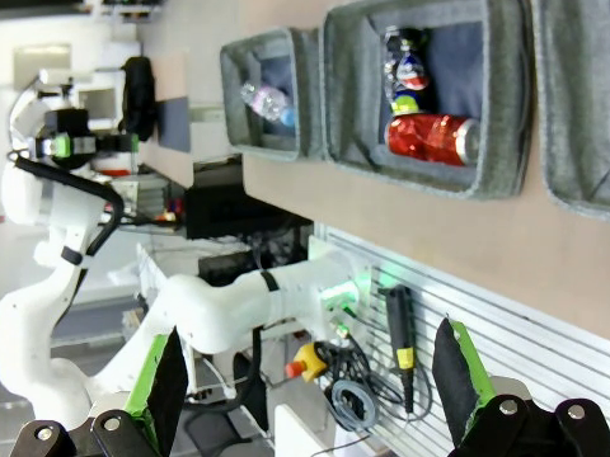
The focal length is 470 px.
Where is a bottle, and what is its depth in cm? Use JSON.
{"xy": [266, 100], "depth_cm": 84.9}
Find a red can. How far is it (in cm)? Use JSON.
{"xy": [444, 139], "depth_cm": 48.0}
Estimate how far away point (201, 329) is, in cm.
80.4
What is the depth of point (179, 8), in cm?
428.3
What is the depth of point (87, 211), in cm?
75.8
